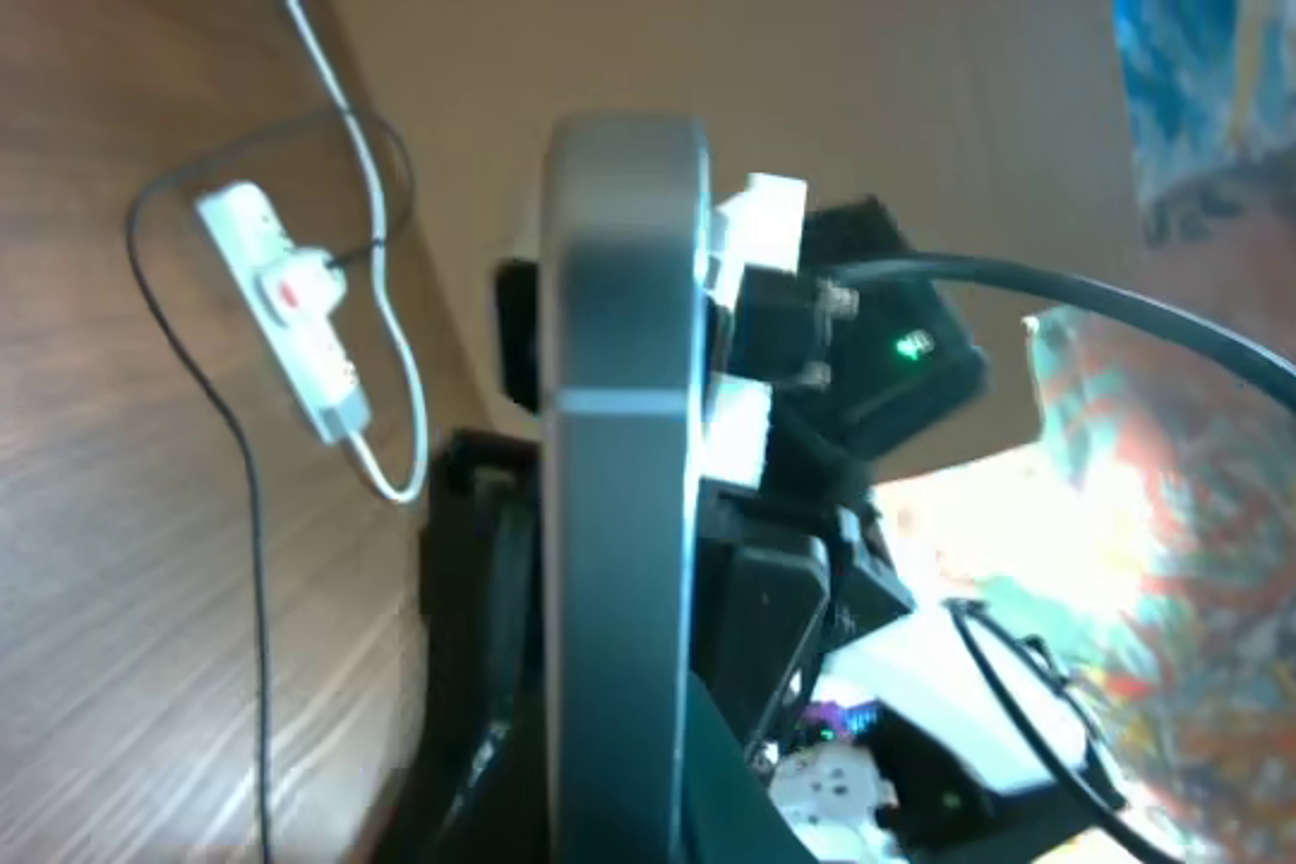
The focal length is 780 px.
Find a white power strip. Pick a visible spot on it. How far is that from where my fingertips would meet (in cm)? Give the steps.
Where the fingertips would meet: at (622, 709), depth ≈ 9.5 cm
White power strip: at (289, 284), depth ≈ 55.9 cm
Forward = object depth - fingertip depth = 55.9 - 9.5 = 46.4 cm
Right of the fingertips ≈ -24.5 cm
Down from the fingertips ≈ -14.2 cm
Total distance = √(forward² + right² + down²) = √(46.4² + (-24.5)² + (-14.2)²) = 54.4 cm
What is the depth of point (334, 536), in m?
0.61
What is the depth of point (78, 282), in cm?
43.3
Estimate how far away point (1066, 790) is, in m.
0.38
